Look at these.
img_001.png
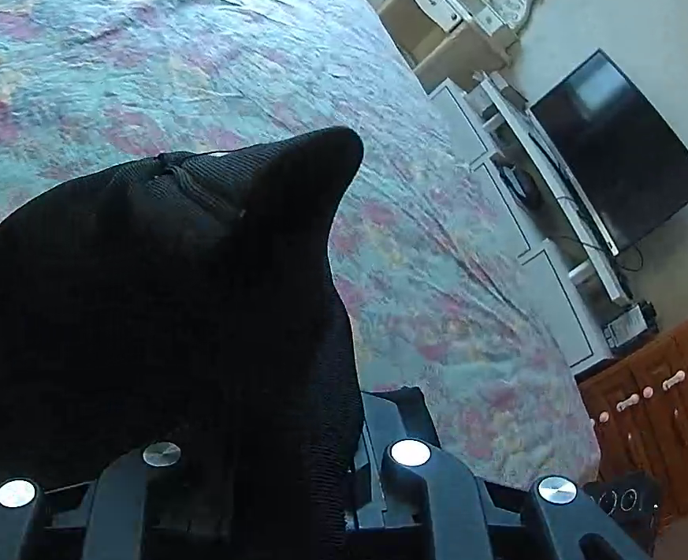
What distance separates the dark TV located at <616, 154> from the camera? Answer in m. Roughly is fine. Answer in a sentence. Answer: The estimated depth of the dark TV located at <616, 154> from the camera is 1.76 metres.
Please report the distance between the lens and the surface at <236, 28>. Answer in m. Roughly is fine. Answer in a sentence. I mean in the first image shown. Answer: Seen from the camera, the surface at <236, 28> lies at a depth of 0.69 metres.
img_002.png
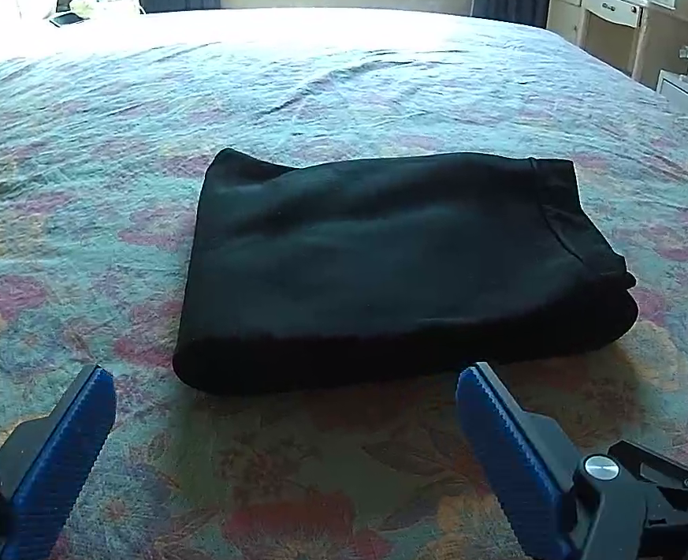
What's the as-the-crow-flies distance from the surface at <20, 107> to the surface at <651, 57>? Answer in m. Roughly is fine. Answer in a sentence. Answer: Taking depth into account, the surface at <20, 107> and the surface at <651, 57> are 2.57 metres apart.
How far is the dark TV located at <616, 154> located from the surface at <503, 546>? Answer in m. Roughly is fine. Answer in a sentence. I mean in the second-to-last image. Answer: The straight-line distance between the dark TV located at <616, 154> and the surface at <503, 546> is 2.12 metres.
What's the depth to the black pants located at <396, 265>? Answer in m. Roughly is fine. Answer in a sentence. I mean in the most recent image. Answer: The camera depth at the black pants located at <396, 265> is 0.30 metres.
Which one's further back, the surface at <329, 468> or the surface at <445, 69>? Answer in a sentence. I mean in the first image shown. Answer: Seen from the camera, of the surface at <329, 468> and the surface at <445, 69> the further one is the surface at <445, 69>.
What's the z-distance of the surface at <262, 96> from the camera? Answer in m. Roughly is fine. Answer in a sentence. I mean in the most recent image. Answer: Seen from the camera, the surface at <262, 96> lies at a depth of 0.68 metres.
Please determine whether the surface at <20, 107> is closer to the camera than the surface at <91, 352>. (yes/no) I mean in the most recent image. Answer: No.
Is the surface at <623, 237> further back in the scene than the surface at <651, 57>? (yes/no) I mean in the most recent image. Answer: No.
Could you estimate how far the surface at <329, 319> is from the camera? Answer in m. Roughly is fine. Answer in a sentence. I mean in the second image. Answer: The picture puts the surface at <329, 319> at a depth of 0.26 metres.
